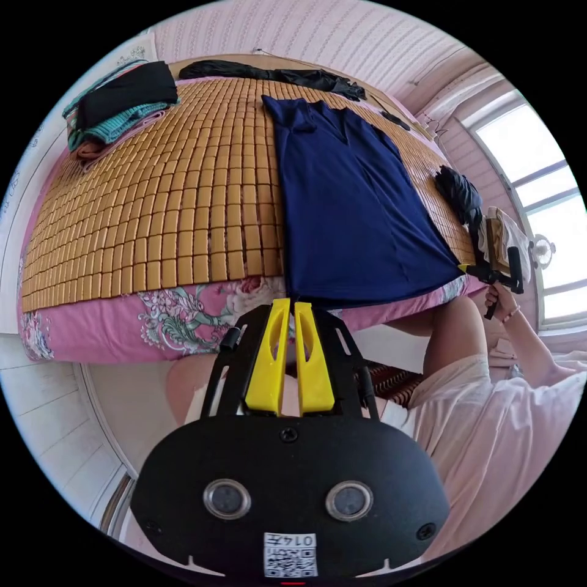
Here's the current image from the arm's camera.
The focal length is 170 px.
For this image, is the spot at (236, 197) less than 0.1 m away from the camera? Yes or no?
no
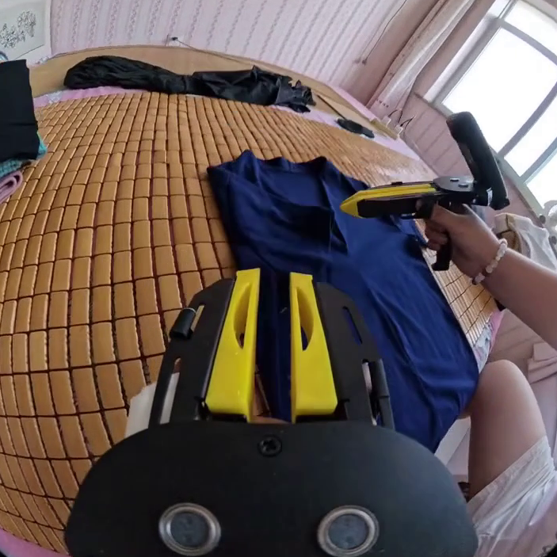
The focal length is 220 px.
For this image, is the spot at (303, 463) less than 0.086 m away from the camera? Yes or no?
yes
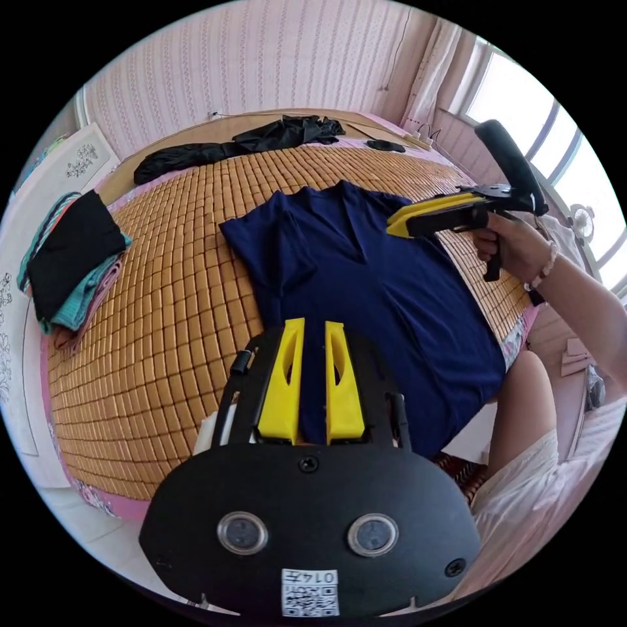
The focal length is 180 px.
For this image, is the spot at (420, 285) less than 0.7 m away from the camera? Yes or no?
yes
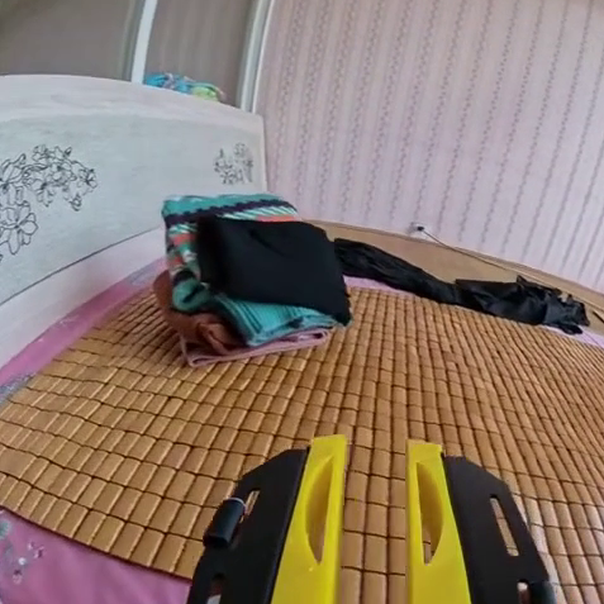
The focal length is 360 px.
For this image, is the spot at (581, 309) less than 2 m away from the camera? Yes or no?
yes
